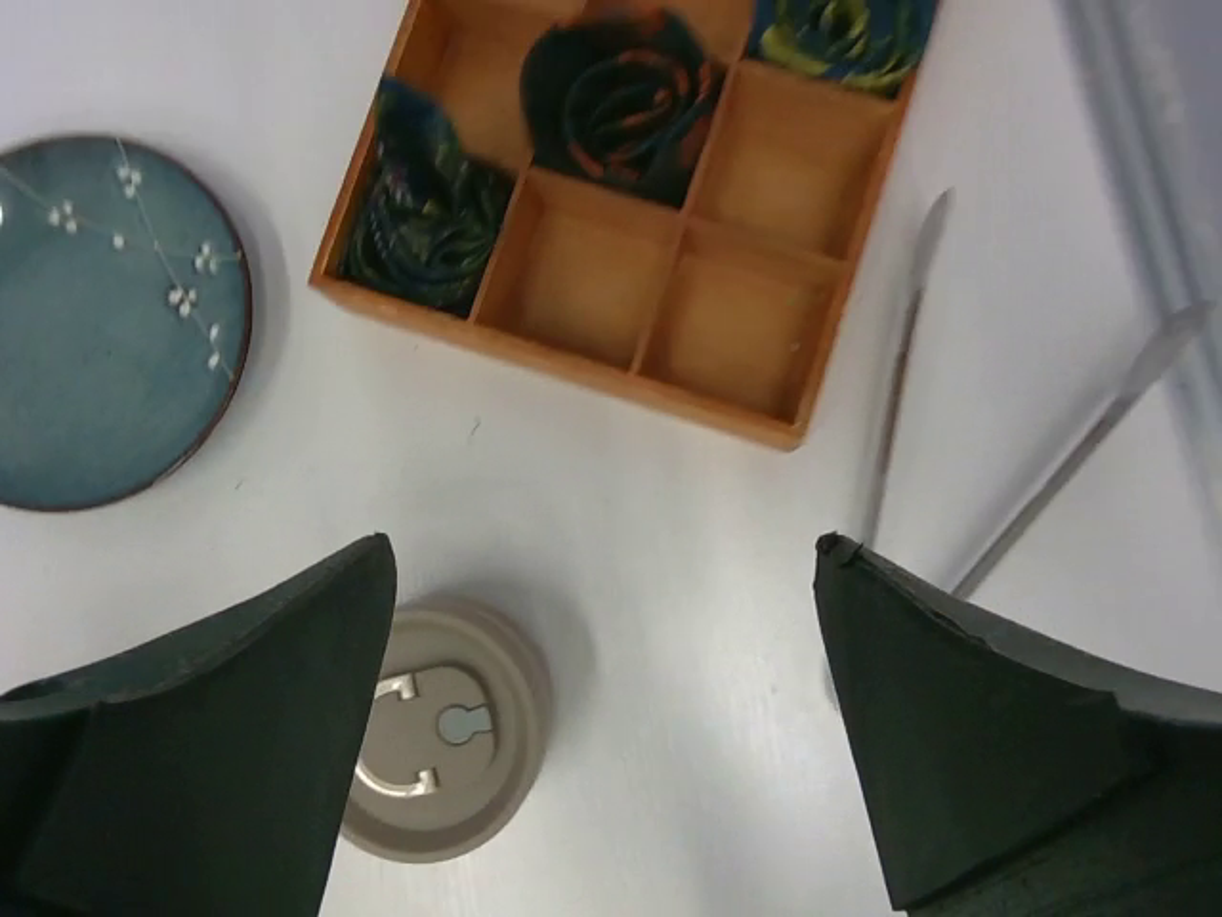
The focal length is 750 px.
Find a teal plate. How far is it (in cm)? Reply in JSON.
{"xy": [125, 272], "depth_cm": 42.4}
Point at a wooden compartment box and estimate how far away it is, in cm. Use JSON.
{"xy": [697, 310], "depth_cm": 40.2}
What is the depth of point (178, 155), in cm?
43.6
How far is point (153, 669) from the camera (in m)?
0.081
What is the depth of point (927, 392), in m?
0.397
